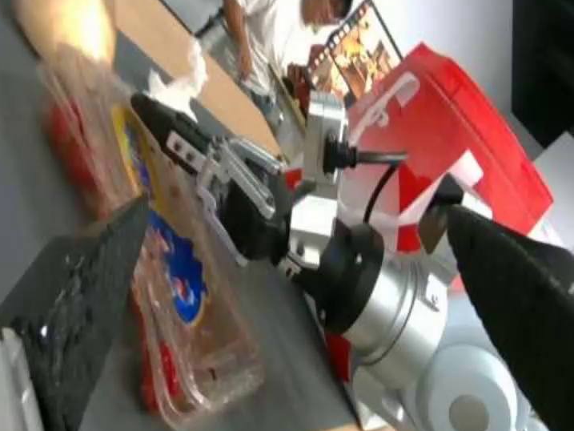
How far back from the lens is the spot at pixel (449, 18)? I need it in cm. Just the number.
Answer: 420.3
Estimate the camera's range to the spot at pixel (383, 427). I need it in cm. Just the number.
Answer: 52.3
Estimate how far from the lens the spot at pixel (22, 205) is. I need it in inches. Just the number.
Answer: 8.5
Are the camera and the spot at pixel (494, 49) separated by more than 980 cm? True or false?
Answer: False.
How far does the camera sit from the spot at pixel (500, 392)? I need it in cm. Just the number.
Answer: 25.5
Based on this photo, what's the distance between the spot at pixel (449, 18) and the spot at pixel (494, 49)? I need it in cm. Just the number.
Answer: 91.6
